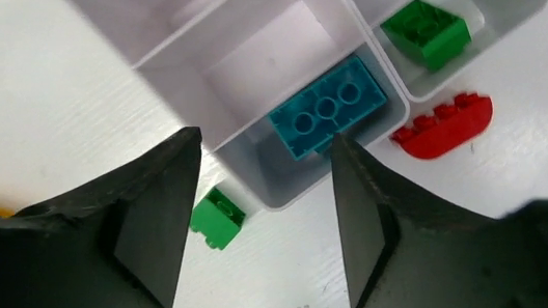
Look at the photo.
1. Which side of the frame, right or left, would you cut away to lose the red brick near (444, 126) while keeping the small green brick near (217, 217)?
right
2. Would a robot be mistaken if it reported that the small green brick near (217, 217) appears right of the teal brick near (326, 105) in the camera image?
yes
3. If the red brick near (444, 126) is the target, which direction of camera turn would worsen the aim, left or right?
left
